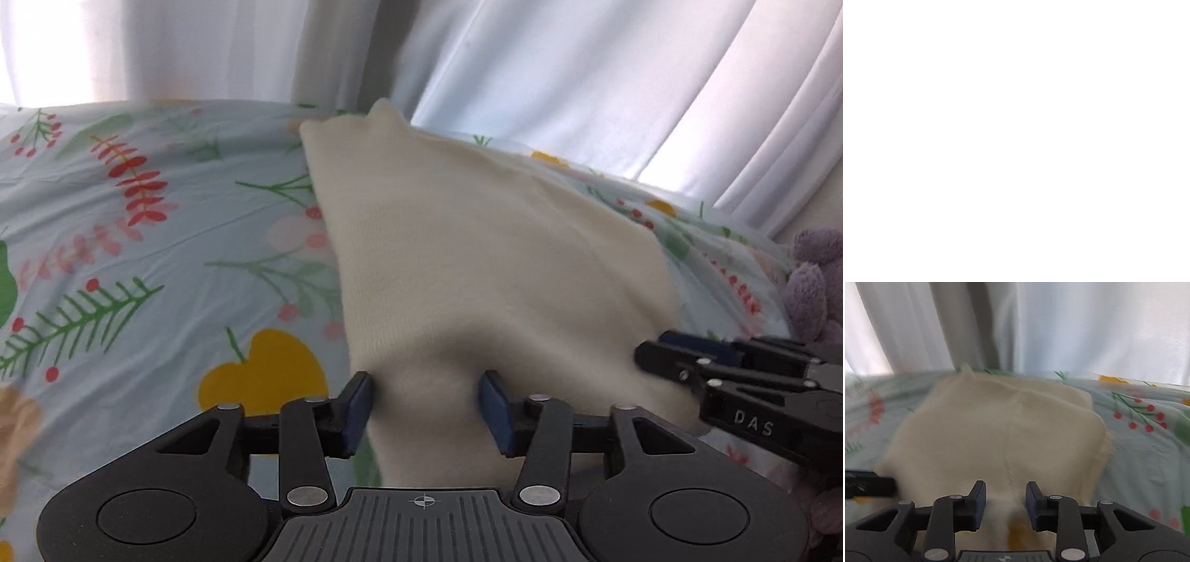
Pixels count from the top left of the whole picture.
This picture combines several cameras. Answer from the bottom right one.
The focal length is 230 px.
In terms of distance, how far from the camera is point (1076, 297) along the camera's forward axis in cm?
32.8

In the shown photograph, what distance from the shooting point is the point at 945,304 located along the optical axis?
369mm

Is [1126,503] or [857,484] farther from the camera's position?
[1126,503]

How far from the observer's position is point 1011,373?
17.19 inches

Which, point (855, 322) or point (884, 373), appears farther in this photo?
point (884, 373)

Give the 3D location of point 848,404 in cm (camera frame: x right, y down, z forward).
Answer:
(-38.6, -4.5, 42.8)

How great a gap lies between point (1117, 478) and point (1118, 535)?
18.4 cm

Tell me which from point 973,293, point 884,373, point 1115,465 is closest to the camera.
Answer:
point 1115,465

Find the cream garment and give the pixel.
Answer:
[999, 437]

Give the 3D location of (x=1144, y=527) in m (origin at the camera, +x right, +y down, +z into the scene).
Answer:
(0.045, 0.036, 0.066)

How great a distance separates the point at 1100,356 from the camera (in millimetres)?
395

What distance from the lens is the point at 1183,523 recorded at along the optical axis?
0.17m

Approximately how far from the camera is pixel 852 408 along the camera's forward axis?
41.1 cm

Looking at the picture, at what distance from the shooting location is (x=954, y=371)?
460mm

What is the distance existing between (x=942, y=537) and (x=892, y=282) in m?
0.49

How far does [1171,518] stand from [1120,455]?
0.10 metres

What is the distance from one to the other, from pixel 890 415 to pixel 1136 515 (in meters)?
0.41

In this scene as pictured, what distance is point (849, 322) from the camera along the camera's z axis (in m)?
0.43
